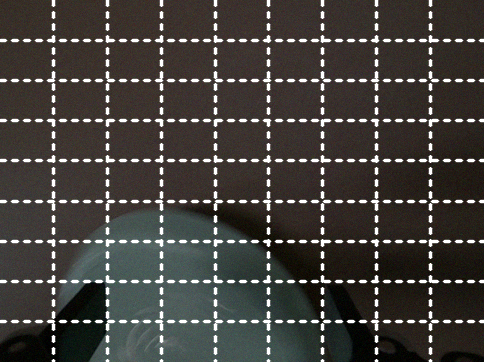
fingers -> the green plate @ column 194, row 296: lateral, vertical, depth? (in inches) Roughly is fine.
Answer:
Left 1 inch, down 1 inch, forward 3 inches
